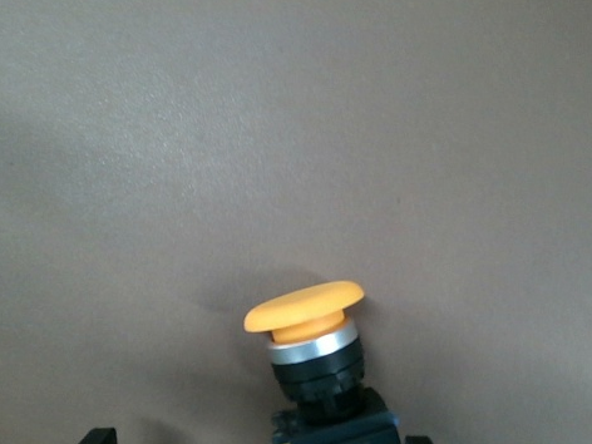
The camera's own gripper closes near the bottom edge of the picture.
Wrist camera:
Robot, how far up or down in your own frame do you need to shift to line up with the yellow button at column 306, row 314?
4.7 centimeters up
How far left/right must the TCP travel to sit in line with the yellow button at column 306, row 314?
1.4 centimeters right
What's the distance to the yellow button at column 306, row 314 from the camera position?
14.6 centimeters
